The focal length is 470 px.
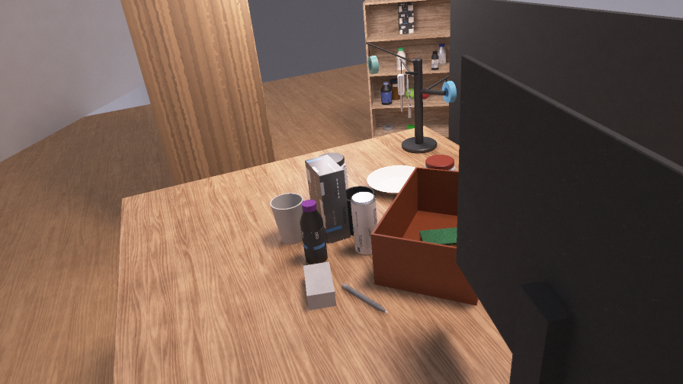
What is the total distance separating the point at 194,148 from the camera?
212.4 centimetres

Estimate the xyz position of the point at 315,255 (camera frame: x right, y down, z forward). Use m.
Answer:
(-0.055, 0.136, 1.008)

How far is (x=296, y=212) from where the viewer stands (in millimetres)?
1055

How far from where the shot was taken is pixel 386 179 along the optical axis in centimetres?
133.7

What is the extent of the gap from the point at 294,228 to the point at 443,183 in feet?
1.19

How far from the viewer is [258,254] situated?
1077 mm

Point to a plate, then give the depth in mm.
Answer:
(389,178), 1339 mm

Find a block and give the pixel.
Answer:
(319,286)

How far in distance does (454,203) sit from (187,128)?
1.38 m

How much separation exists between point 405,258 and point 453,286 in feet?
0.33

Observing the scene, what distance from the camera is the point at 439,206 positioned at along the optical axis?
1.14 meters

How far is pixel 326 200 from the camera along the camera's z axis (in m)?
1.03

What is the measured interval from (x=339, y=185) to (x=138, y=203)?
667 millimetres

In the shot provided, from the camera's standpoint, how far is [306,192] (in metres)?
1.32

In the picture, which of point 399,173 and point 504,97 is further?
point 399,173

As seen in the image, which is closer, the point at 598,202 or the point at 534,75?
the point at 598,202

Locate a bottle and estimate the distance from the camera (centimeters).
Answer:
[312, 233], 98.2 centimeters

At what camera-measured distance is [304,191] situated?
1327 mm

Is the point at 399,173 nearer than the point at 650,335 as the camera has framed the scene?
No

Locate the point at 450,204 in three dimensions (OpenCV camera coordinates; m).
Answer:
(0.261, 0.030, 1.128)
